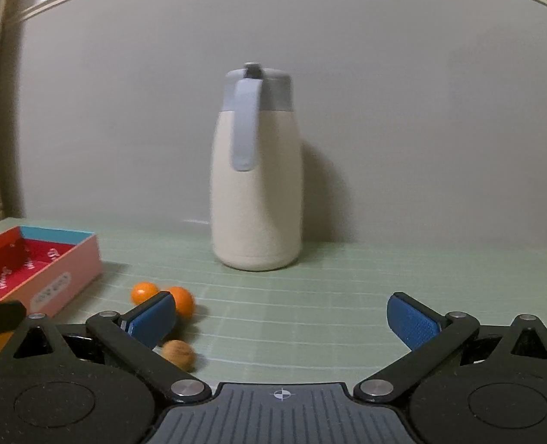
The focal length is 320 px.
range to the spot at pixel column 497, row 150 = 48.4 cm.
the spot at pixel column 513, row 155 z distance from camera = 48.0 cm.
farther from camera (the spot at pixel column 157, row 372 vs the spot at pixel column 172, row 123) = The spot at pixel column 172, row 123.
